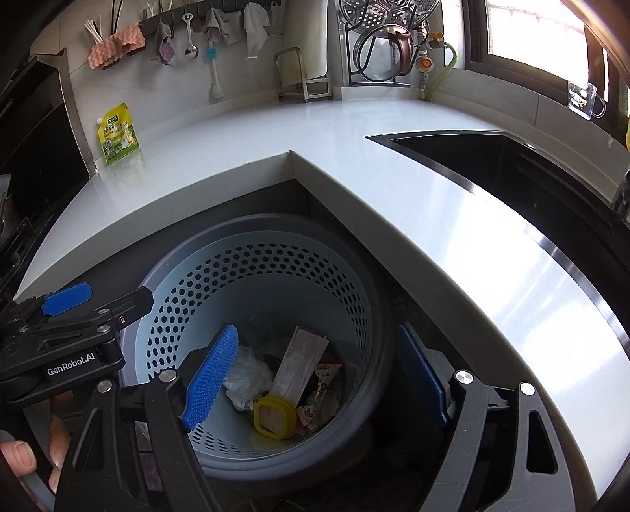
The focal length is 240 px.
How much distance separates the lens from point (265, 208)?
284 millimetres

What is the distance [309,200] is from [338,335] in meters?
0.18

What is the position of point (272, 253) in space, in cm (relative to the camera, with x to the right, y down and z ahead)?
(-5.5, -1.9, 30.1)

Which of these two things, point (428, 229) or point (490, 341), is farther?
point (428, 229)

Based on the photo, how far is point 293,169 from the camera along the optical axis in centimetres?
26.1

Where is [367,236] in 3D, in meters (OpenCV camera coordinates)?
(0.038, -0.023, 0.174)

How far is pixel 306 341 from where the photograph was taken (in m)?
0.36

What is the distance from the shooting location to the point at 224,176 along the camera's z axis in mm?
233

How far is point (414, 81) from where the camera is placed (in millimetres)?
517

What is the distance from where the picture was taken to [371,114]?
1.231 ft

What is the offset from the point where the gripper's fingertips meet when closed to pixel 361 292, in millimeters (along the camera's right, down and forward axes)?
(40, -14, 91)

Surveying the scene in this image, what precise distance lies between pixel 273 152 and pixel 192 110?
0.59 meters

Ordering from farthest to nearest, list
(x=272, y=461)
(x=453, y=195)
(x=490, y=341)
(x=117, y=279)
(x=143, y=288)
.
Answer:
(x=117, y=279) → (x=453, y=195) → (x=143, y=288) → (x=272, y=461) → (x=490, y=341)

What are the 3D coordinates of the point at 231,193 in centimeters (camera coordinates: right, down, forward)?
(-9.5, -8.4, 25.0)

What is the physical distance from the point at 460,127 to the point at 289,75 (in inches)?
19.50

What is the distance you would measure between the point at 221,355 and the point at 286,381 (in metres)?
0.28

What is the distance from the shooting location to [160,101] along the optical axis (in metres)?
0.49

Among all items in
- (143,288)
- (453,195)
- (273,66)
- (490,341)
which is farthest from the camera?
(273,66)

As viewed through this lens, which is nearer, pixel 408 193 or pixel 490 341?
pixel 490 341

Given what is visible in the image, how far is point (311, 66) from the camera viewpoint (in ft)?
1.39

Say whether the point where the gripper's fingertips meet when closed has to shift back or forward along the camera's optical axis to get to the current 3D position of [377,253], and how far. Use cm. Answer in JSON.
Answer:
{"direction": "forward", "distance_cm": 4.1}

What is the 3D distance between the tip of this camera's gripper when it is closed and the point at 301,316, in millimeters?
246

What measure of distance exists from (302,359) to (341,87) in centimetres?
61.8

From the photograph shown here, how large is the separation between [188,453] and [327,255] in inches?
9.09

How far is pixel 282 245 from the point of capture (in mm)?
288

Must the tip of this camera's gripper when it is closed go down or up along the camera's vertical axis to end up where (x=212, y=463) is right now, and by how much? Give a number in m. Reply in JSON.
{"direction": "down", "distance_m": 0.090}
